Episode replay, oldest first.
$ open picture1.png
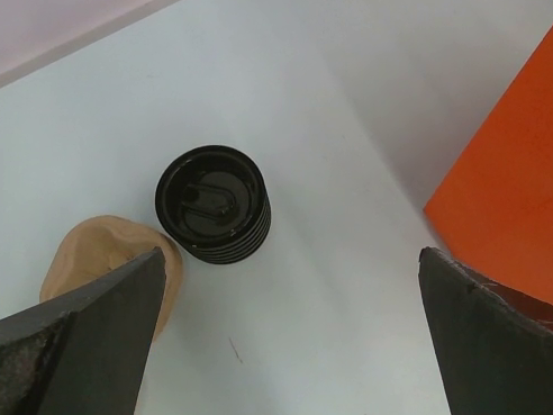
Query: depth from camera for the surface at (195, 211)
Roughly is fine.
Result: Approximately 37 centimeters.
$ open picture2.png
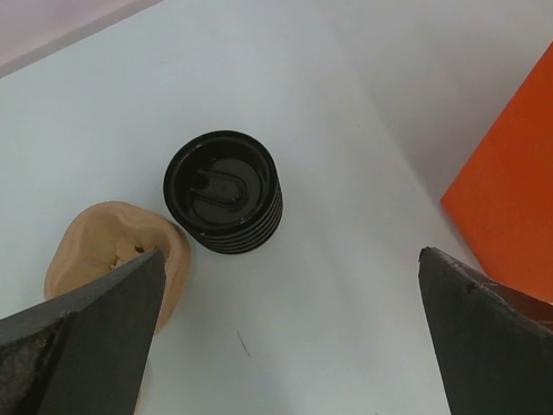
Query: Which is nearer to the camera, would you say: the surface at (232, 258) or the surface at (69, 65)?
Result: The surface at (232, 258).
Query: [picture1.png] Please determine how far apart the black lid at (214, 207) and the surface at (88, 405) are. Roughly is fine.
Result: Approximately 28 centimeters.
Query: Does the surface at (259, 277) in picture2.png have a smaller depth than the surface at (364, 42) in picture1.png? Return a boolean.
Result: True
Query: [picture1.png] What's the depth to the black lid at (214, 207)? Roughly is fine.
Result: Approximately 37 centimeters.
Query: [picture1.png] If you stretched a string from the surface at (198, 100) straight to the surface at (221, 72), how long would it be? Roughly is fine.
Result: Approximately 4 centimeters.
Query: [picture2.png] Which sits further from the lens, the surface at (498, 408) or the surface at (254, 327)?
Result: The surface at (254, 327).
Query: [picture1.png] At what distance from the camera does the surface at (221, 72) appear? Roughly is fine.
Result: Approximately 48 centimeters.
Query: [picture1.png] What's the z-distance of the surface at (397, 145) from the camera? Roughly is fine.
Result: Approximately 43 centimeters.
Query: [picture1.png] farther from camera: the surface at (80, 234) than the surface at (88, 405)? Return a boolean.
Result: True
